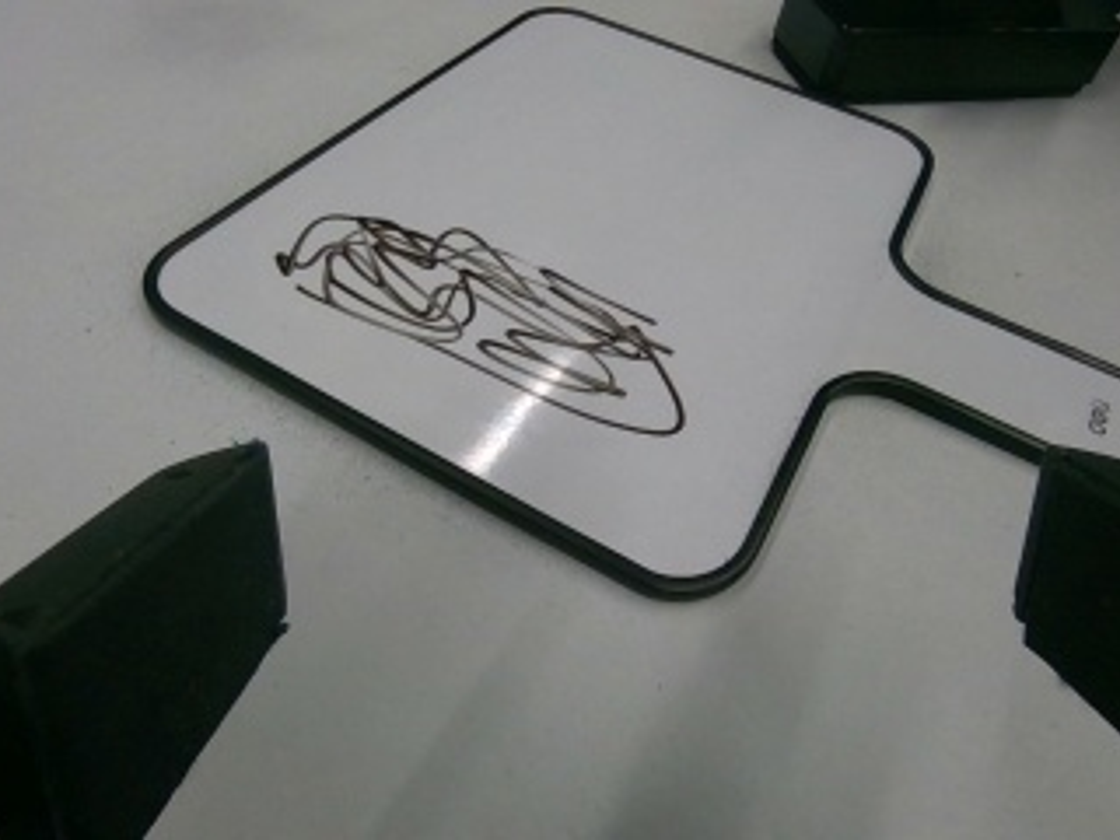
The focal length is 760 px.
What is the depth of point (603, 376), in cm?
18.3
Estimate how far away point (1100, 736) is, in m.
0.144
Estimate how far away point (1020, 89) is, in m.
0.297
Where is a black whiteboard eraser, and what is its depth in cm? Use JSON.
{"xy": [866, 50], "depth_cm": 26.6}
